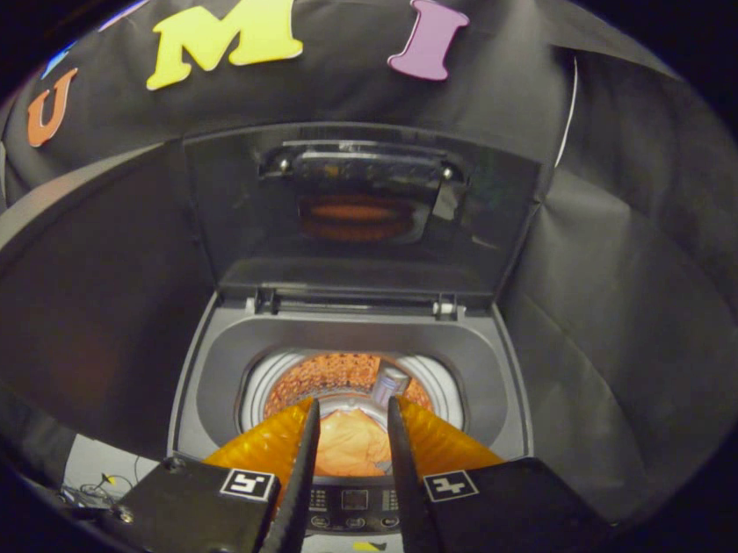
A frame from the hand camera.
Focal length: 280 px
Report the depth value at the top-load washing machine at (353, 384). Roughly 13.2 in from the viewpoint.
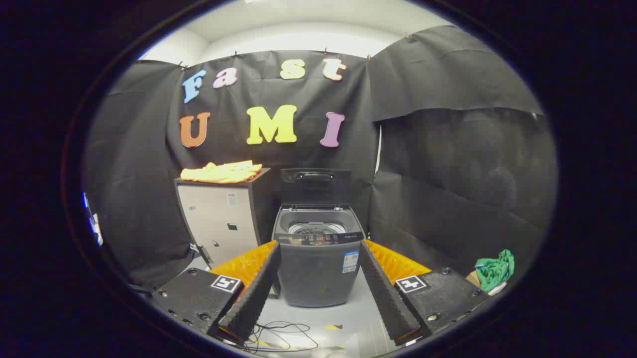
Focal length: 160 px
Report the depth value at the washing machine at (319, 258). Roughly 22.0 in from the viewpoint.
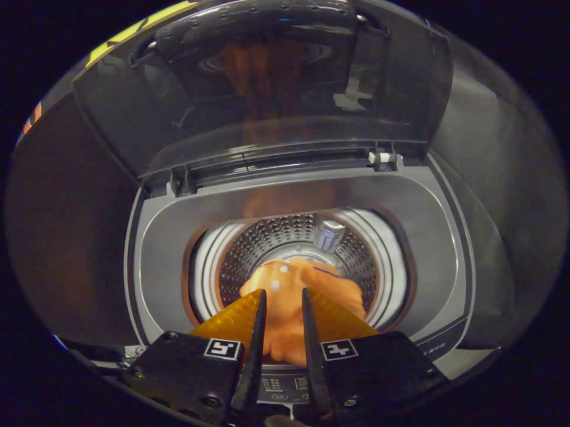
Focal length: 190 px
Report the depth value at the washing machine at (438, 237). Roughly 5.8 in from the viewpoint.
